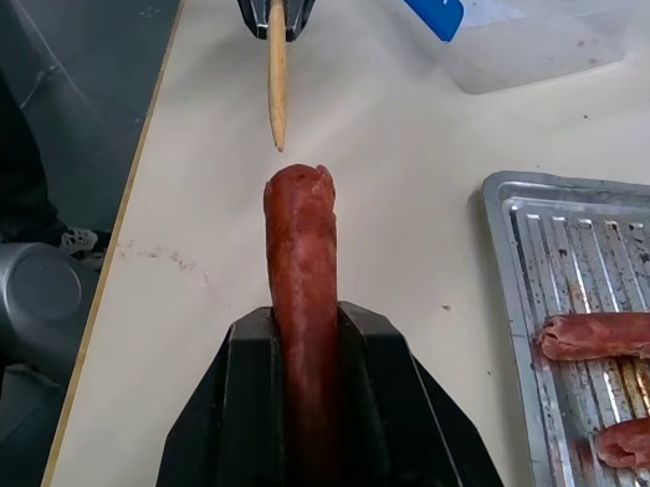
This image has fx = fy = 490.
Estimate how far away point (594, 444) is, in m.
0.17
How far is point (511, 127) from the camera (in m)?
0.28
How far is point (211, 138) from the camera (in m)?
0.28
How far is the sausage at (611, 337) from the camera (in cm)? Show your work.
True span: about 1.6 cm
Edge pixels: (611, 313), (611, 355)
Apparent span = 355 - 313 = 42 px
Depth = focal length * true span / apparent span = 490 * 1.6 / 42 = 18.7 cm
